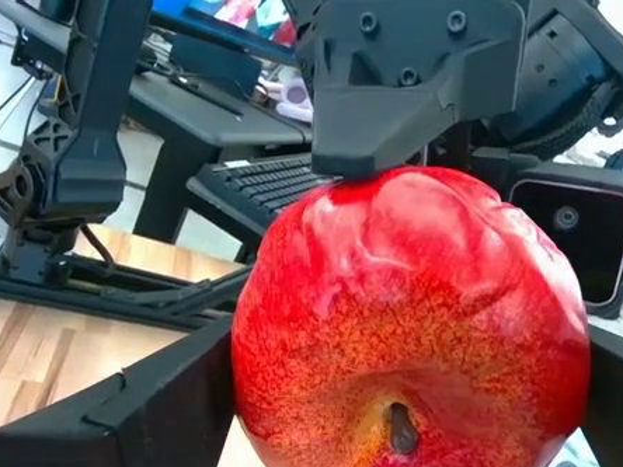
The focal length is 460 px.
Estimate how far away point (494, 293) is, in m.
0.08
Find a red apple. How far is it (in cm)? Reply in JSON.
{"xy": [410, 344], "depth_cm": 7.7}
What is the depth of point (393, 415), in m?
0.09
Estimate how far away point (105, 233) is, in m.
0.58
